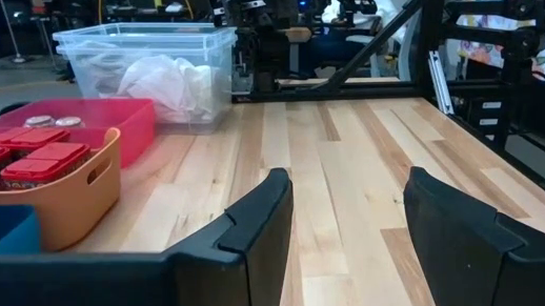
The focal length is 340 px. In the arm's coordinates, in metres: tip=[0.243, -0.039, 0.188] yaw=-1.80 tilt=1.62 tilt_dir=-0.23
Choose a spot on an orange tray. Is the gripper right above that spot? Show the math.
Orange tray: pixel (73, 201)
Spot straight below the gripper: below the picture
Gap right in the picture: about -0.242 m
Gap up in the picture: about 0.189 m
Picture right, in the arm's axes = (cos(yaw), sin(yaw)) = (cos(-1.80), sin(-1.80)) = (-0.227, -0.974)
Picture up, in the arm's axes = (-sin(yaw), cos(yaw)) = (0.974, -0.227)
Move = gap right * picture right + gap up * picture up = -0.242 * (-0.227, -0.974) + 0.189 * (0.974, -0.227) = (0.239, 0.193) m
Goal = tip + move = (0.243, -0.039) + (0.239, 0.193) = (0.482, 0.154) m
Distance to move = sqrt(0.239^2 + 0.193^2) = 0.307 m
Lined up (within 0.02 m)? 0.307 >= 0.02, so no
